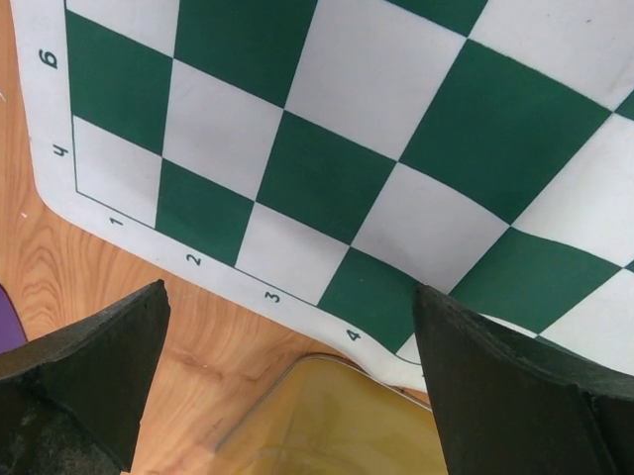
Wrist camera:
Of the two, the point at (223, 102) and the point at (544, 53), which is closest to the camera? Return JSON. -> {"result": "point at (544, 53)"}
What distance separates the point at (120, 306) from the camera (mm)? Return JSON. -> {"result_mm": 112}
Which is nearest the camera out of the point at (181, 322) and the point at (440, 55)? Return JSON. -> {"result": "point at (440, 55)"}
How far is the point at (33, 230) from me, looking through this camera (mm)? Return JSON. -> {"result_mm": 202}
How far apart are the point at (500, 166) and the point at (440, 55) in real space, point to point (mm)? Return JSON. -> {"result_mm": 35}
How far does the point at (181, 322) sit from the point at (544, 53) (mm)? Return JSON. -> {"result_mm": 186}
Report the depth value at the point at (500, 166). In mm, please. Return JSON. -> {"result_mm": 120}
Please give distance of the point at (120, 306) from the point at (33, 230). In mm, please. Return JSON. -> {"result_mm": 127}
